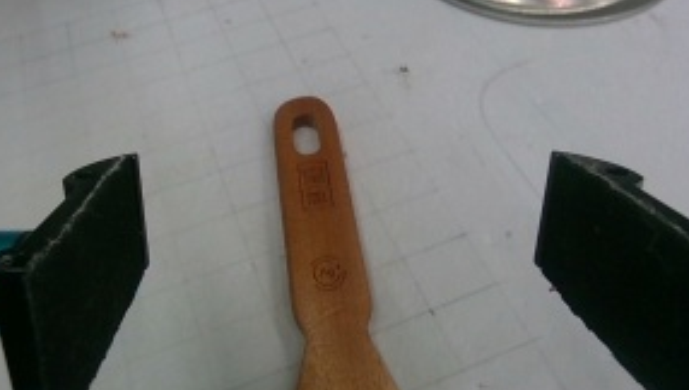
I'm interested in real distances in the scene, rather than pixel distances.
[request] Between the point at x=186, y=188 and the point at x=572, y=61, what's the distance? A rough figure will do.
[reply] Around 17 cm.
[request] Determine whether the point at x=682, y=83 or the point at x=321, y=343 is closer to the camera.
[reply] The point at x=321, y=343.
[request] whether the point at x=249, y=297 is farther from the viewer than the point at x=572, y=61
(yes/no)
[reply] No.
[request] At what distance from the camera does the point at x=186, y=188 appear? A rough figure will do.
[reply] Around 19 cm.
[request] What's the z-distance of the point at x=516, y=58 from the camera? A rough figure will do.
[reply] Around 23 cm.
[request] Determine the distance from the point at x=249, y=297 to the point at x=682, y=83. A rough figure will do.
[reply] Around 19 cm.
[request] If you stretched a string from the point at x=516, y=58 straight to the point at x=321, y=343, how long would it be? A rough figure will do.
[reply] Around 15 cm.
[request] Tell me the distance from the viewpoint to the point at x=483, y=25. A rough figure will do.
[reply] Around 24 cm.
